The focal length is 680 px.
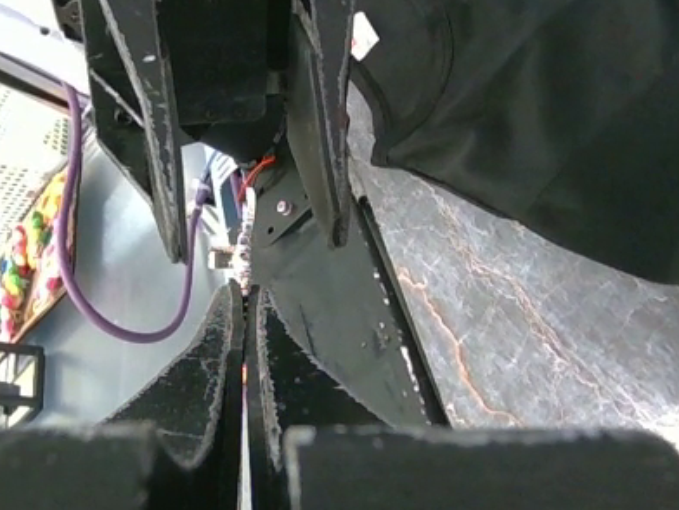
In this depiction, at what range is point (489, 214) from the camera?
0.359 metres

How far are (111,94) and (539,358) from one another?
21.5cm

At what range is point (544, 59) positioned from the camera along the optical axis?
14.05 inches

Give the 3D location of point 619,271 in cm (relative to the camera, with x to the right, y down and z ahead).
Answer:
(11.7, 0.6, 30.1)

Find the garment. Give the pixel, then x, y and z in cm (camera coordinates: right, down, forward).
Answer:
[575,16], at (12.0, -12.2, 35.3)

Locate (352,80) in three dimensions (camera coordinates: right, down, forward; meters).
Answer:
(0.009, -0.124, 0.477)

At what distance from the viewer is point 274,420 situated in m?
0.078

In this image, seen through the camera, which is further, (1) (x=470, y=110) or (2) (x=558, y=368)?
(1) (x=470, y=110)

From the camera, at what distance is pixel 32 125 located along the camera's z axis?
2.765 ft

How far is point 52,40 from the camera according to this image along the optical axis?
395 mm

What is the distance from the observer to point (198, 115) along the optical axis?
0.766 feet

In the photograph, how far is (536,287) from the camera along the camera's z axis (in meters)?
0.327

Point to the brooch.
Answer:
(246, 243)

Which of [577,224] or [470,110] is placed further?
[470,110]

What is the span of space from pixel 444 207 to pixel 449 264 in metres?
0.035

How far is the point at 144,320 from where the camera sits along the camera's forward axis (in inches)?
23.00

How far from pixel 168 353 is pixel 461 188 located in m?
0.288

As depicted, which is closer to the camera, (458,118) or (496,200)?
(496,200)

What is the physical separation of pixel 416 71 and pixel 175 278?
269 mm
